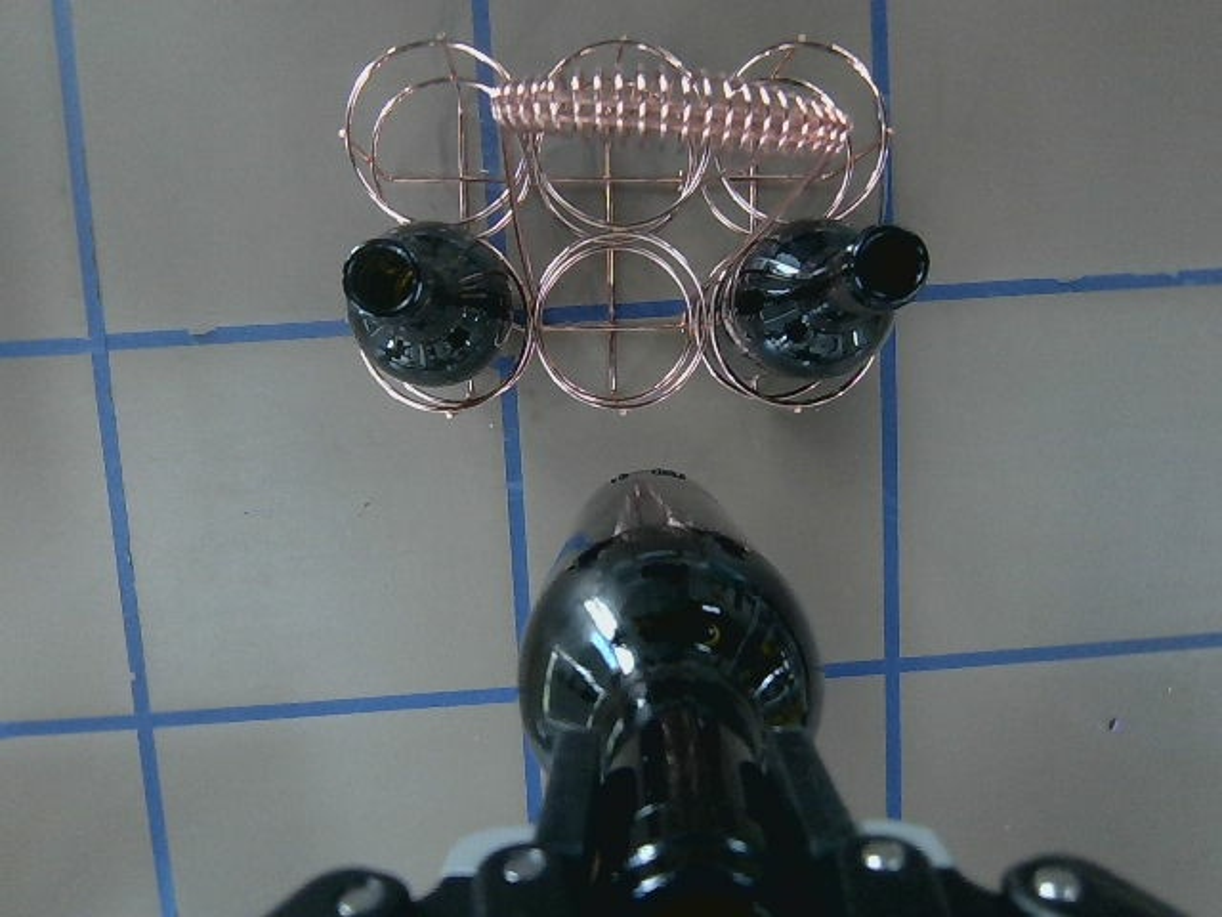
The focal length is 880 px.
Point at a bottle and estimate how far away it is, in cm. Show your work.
Pixel: (443, 319)
Opposite edges: (357, 340), (504, 267)
Span in pixels = sqrt((504 - 357)^2 + (340 - 267)^2) = 164 px
Real span ≈ 7.1 cm
Depth = focal length * real span / span in pixels = 880 * 7.1 / 164 = 38.1 cm
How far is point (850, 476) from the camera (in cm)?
56.0
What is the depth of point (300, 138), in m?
0.521
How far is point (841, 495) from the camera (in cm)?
56.1
